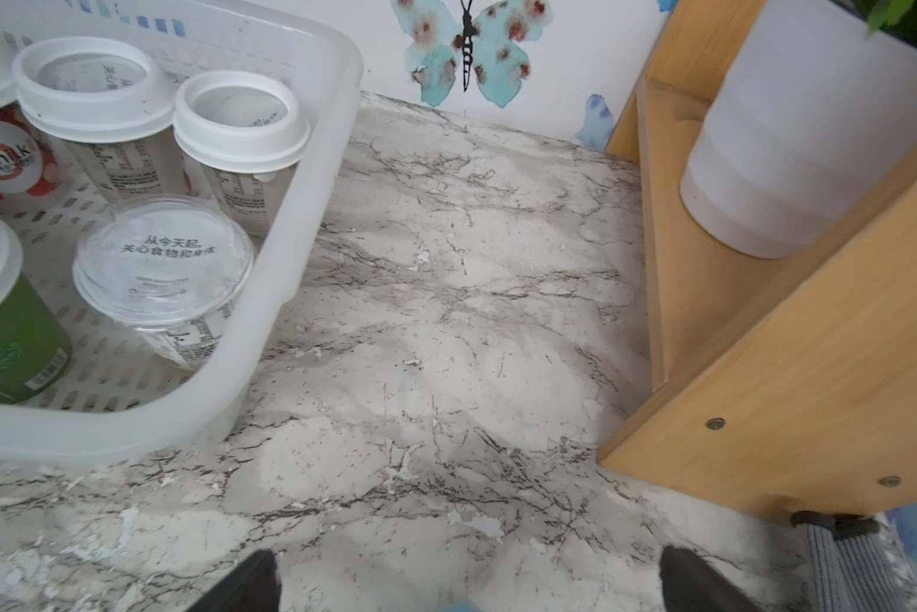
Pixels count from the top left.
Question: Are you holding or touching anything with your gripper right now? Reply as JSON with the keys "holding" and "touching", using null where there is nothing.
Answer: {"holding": null, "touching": null}

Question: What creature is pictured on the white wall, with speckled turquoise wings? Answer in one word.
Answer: Butterfly

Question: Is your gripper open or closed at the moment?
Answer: It's open.

Question: Please estimate how far the spot @ <467, 553> lies ahead of the gripper tips along its pointing axis. Roughly is fine.
Answer: 79 mm.

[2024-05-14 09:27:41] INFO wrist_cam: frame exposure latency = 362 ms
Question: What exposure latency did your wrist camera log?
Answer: 362 ms

